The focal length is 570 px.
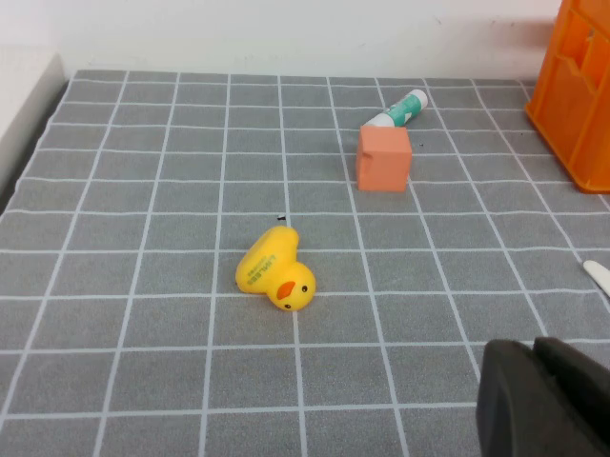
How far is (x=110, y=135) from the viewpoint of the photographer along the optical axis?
0.48 m

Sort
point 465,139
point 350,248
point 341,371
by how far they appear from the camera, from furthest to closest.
1. point 465,139
2. point 350,248
3. point 341,371

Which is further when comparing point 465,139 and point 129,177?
point 465,139

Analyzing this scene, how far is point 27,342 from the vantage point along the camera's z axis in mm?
319

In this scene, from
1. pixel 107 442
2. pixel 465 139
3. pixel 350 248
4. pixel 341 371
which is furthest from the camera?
pixel 465 139

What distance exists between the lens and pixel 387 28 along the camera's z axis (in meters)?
0.57

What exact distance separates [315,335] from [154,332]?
0.300 feet

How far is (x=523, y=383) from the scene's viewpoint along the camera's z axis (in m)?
0.09

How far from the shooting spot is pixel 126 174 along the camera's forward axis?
443 mm

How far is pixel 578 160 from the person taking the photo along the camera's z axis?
461mm

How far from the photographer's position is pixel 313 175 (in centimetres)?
45.7

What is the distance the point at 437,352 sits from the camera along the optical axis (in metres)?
0.33

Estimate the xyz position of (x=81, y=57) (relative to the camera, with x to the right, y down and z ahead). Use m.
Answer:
(-0.216, -0.175, 0.569)

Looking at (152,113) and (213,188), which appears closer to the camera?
(213,188)

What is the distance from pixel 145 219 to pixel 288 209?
10.2cm

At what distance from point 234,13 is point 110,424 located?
40.5 centimetres

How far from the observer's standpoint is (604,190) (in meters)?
0.46

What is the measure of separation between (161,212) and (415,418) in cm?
22.4

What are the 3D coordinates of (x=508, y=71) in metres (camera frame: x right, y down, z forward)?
(0.216, -0.171, 0.605)

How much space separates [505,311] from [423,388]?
8.5cm

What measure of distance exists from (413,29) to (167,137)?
0.875ft

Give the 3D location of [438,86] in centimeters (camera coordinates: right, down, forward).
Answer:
(14.0, -15.3, 58.9)

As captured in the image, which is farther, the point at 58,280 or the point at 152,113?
the point at 152,113
